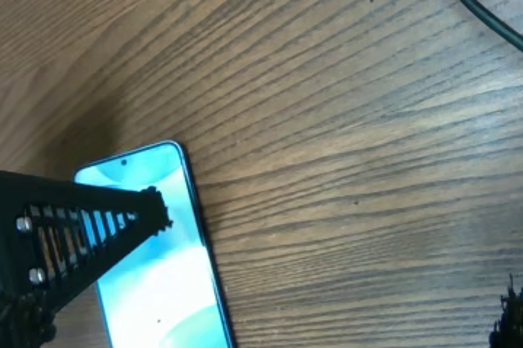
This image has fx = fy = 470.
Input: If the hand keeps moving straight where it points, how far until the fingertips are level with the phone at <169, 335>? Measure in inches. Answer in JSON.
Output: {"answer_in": 5.8}
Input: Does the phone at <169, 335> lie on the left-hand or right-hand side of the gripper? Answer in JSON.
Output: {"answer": "left"}
